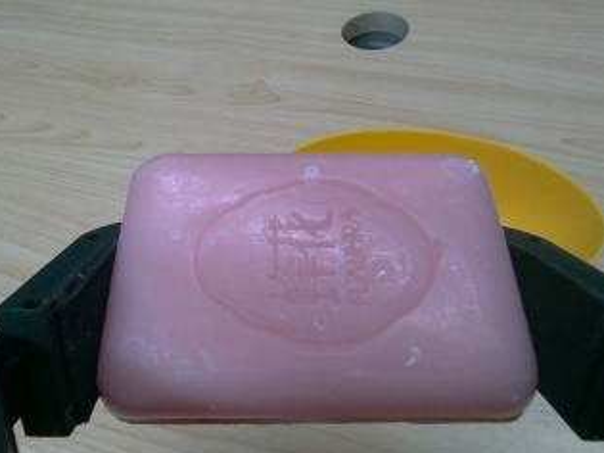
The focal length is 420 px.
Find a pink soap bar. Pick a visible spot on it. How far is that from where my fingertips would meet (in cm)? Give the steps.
Where the fingertips would meet: pixel (304, 254), depth ≈ 11.2 cm
Pink soap bar: pixel (317, 288), depth ≈ 7.1 cm
Ahead = object depth − fingertip depth = 7.1 − 11.2 = -4.1 cm
Right of the fingertips ≈ -0.1 cm
Down from the fingertips ≈ 0.3 cm
Distance = √(ahead² + right² + down²) = √((-4.1)² + (-0.1)² + 0.3²) = 4.1 cm
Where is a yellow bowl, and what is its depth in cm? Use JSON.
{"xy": [557, 192], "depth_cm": 15.8}
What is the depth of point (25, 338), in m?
0.063
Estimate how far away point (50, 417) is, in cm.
6.6
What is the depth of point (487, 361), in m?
0.066
